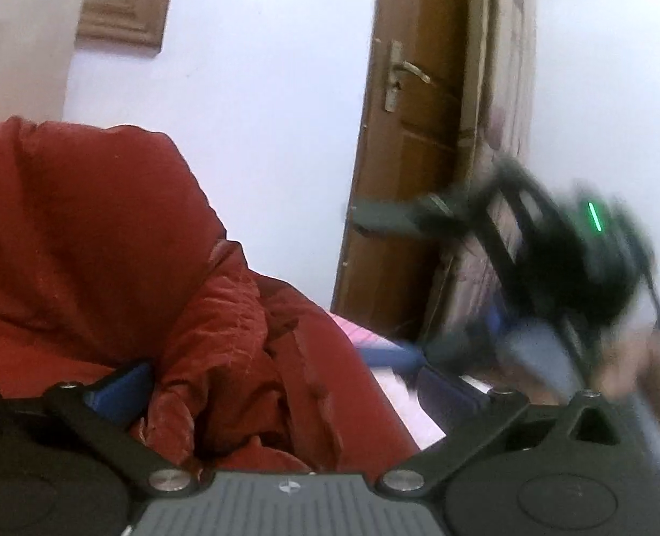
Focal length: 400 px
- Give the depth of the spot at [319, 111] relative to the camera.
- ~27.8 in.
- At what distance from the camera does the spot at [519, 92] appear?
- ~48.4 in.
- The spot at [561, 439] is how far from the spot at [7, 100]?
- ~18.5 in.
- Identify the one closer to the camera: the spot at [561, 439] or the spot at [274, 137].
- The spot at [561, 439].
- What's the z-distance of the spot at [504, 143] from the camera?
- ~48.0 in.
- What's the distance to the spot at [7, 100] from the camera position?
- ~11.0 in.
